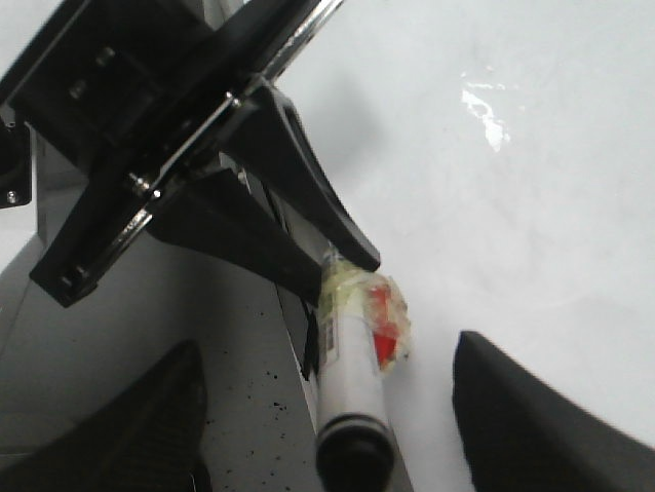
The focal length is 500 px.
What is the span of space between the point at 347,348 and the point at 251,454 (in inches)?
40.10

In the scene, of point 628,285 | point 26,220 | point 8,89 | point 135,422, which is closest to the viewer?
point 135,422

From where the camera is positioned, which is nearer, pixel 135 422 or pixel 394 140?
pixel 135 422

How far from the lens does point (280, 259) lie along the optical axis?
0.174 metres

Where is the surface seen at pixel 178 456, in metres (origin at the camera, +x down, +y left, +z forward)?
(0.039, 0.027, 0.094)

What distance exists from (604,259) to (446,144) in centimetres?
8.7

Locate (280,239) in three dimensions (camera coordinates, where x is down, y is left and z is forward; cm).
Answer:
(-0.2, 1.6, 17.3)

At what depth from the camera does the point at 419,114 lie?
0.828 ft

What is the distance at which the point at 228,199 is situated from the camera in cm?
16.5

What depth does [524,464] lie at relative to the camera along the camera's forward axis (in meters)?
0.080

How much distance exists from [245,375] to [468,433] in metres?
1.069

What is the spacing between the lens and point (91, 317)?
1.136 meters

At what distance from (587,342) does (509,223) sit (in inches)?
2.18

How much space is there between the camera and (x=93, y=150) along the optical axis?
154mm

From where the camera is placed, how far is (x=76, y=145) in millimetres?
154

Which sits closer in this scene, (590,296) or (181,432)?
(181,432)

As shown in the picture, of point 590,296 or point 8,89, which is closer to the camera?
point 8,89

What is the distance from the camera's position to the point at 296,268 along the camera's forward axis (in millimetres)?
176

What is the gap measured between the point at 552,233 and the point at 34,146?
14.60 inches

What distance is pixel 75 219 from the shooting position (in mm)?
167

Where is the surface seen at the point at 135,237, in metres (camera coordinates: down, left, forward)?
(-0.003, 0.065, 0.171)

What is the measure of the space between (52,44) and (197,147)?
0.045 meters

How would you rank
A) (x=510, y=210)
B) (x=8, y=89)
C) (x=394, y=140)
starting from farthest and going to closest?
(x=394, y=140), (x=510, y=210), (x=8, y=89)
